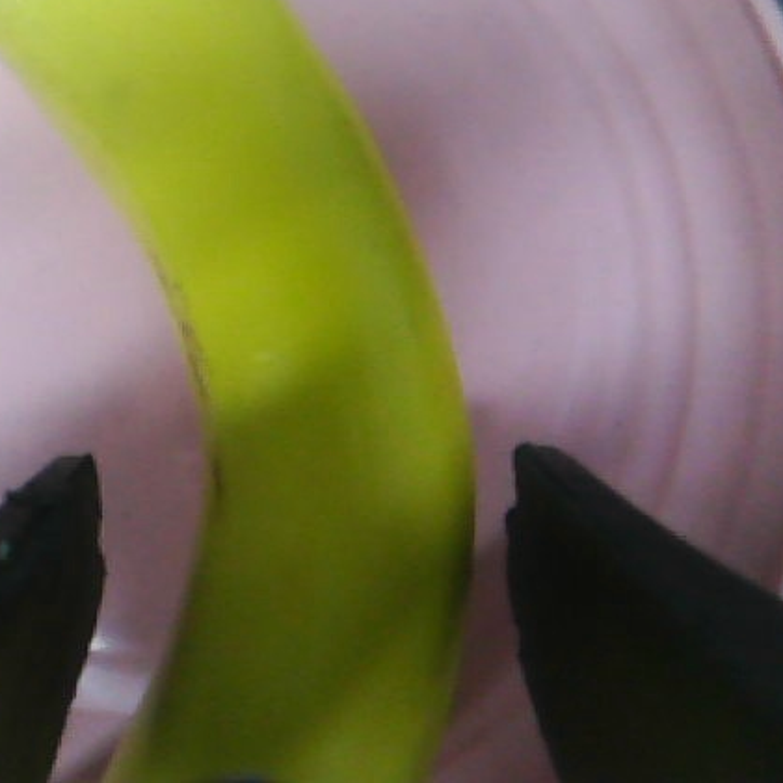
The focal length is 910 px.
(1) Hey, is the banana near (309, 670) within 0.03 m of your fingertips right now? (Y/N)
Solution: Y
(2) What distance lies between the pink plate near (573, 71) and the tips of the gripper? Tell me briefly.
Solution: Estimated at 0.091 m.
